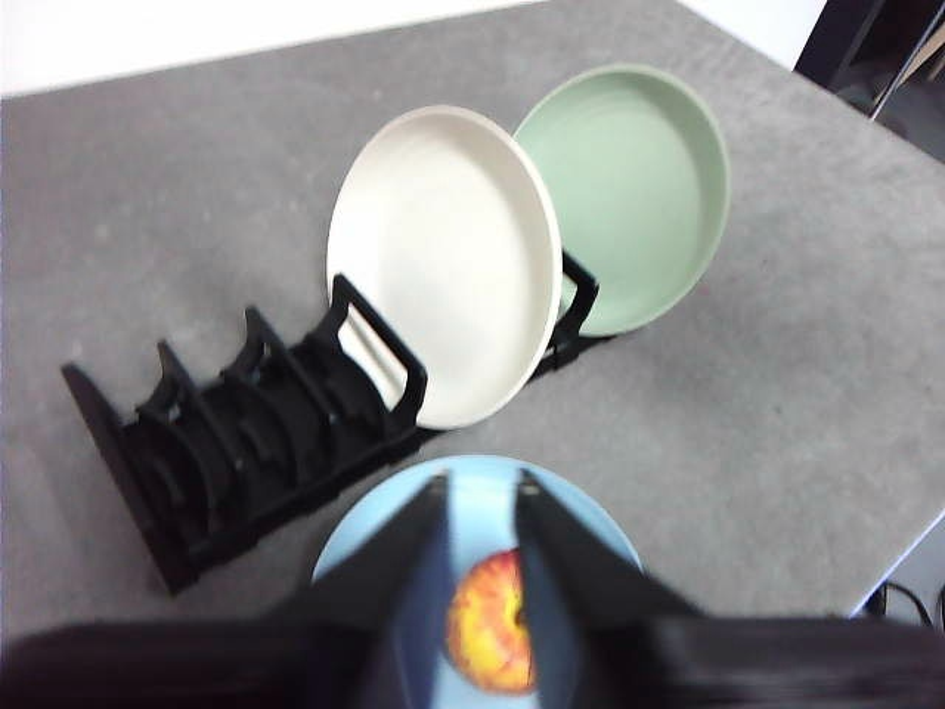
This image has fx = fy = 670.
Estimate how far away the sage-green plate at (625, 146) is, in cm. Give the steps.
True size: about 18.9 cm
Edge pixels: (596, 70), (675, 304)
Size in pixels = sqrt((675 - 596)^2 + (304 - 70)^2) = 247 px
Distance from the camera = focal length * true size / size in pixels = 670 * 18.9 / 247 = 51.3 cm
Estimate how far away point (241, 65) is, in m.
0.758
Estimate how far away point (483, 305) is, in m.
0.437
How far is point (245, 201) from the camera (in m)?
0.613
